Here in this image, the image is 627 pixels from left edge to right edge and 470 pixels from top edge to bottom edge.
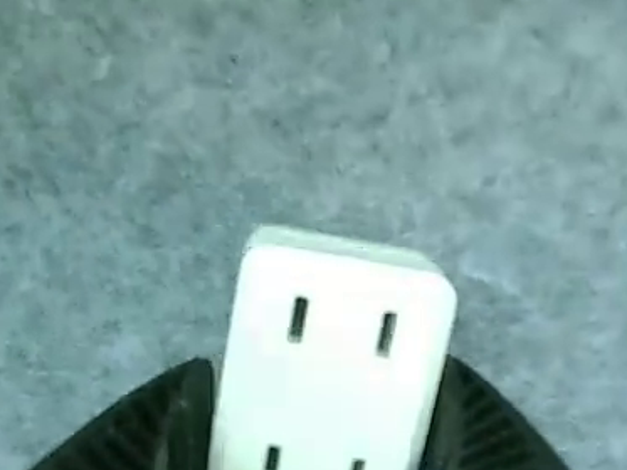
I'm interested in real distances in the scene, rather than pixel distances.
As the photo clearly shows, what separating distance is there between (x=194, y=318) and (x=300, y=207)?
30 mm

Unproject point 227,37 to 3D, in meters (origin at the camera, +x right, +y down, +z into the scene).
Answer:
(-0.015, -0.034, 0.131)

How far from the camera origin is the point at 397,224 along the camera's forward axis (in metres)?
0.134

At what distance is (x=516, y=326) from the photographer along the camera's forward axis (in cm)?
13.4

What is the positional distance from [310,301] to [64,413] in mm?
68

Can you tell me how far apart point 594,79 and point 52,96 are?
0.308ft

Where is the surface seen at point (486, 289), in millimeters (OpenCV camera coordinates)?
(30, 10, 133)

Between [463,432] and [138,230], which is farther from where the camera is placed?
[138,230]

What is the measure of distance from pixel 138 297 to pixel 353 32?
0.063 metres

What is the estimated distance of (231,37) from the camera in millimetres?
131

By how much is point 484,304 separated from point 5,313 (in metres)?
0.093

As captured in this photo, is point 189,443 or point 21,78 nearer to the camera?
point 189,443

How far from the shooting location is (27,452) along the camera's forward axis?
15.5 cm

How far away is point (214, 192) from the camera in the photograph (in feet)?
0.451

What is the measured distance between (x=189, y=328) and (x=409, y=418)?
48 mm

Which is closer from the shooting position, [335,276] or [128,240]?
[335,276]

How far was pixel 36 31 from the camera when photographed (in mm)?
136

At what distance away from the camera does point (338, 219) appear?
0.136 meters

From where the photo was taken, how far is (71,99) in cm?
13.8

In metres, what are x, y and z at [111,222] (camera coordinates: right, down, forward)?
(-0.038, -0.002, 0.142)

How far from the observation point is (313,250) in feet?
0.374
